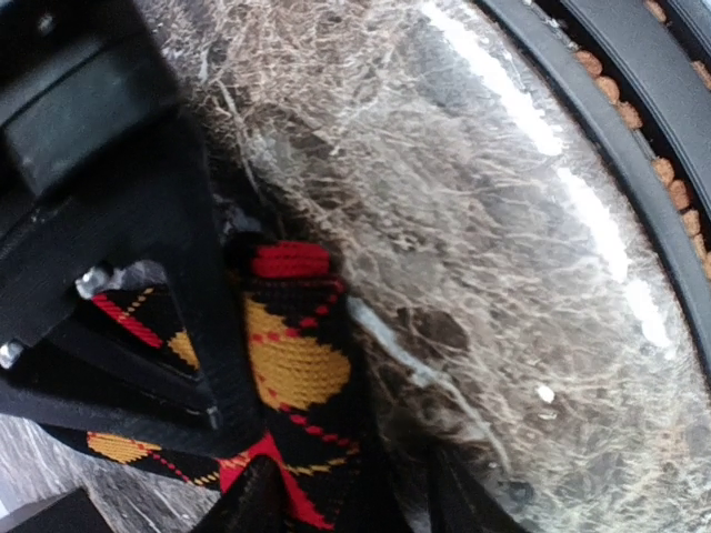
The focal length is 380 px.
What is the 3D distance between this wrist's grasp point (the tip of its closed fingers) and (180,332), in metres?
0.067

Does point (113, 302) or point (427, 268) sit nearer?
point (427, 268)

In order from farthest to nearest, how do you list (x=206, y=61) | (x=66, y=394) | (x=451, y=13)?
1. (x=206, y=61)
2. (x=451, y=13)
3. (x=66, y=394)

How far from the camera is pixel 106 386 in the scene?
0.218 ft

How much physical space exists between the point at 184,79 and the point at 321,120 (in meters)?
0.053

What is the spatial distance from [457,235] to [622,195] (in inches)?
1.66

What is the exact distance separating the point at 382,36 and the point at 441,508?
110 mm

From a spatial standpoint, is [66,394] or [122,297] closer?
[66,394]

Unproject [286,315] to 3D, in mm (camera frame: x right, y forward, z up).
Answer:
(-12, 73, -9)

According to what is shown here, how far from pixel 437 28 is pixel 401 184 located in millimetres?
42

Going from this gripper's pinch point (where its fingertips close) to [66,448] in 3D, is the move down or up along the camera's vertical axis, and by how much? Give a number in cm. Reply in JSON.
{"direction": "down", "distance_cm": 5.6}

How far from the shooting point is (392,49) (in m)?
0.084

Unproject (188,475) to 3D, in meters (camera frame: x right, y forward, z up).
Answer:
(-0.058, 0.117, -0.076)

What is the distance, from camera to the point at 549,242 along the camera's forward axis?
7.9 cm

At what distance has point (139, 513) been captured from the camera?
15.2cm

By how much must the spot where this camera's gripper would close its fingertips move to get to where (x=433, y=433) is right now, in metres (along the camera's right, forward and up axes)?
(0.021, 0.002, 0.009)

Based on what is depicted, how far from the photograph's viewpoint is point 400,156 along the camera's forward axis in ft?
0.288

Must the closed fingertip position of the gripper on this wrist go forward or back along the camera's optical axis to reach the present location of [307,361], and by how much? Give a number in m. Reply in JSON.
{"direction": "back", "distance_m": 0.019}

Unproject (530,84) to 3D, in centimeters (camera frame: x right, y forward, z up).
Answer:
(4.3, 7.5, 4.3)

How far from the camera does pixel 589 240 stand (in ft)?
0.249

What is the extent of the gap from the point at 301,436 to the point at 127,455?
0.099 m

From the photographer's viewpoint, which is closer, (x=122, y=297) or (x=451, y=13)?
(x=451, y=13)

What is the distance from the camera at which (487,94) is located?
79mm

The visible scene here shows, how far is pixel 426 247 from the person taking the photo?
8.9 cm

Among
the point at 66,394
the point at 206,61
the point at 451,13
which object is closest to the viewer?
the point at 66,394

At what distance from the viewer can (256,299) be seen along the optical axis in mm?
72

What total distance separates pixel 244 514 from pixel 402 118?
0.309ft
